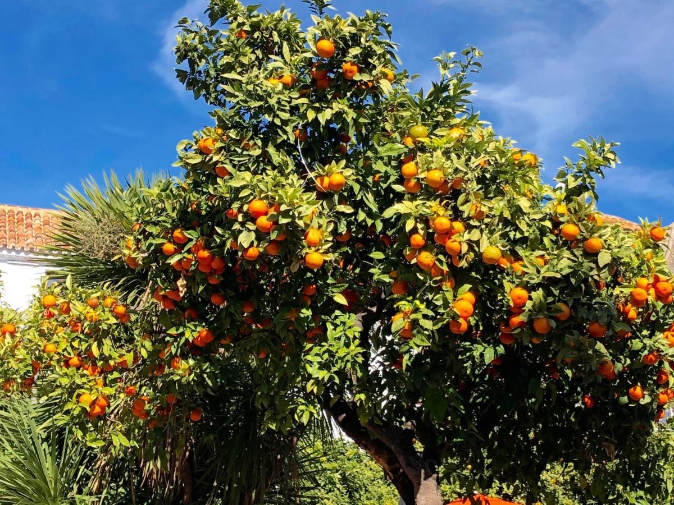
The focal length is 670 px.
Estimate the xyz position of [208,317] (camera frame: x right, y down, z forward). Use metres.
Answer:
(-0.64, 0.33, 3.35)

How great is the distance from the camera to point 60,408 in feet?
16.6

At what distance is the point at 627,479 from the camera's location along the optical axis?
3701 mm

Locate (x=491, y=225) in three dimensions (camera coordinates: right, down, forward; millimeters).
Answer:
(631, -109, 2734)

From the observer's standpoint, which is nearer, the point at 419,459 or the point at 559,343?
the point at 559,343

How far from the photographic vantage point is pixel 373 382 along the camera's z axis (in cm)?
325

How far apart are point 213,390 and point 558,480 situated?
158 inches

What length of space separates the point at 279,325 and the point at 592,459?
204 cm

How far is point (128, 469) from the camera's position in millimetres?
5262

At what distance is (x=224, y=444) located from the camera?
16.0ft

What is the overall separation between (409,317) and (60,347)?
2.50 meters

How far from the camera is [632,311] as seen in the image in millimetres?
2842

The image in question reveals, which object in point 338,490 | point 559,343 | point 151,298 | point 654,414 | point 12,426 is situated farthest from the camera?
point 338,490

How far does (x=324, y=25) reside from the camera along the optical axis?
3064 mm

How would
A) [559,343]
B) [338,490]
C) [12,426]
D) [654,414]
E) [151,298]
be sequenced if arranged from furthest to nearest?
[338,490] > [12,426] > [151,298] > [654,414] > [559,343]

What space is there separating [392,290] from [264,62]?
1491mm

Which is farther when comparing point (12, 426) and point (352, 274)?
point (12, 426)

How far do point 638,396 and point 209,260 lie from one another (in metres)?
2.05

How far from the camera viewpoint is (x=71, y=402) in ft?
12.6

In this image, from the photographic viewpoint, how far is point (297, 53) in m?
3.65

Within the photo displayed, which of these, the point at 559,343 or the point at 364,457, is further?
the point at 364,457

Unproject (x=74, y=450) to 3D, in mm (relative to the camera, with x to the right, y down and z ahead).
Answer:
(-2065, 1560, 5262)

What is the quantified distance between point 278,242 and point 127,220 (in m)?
3.79
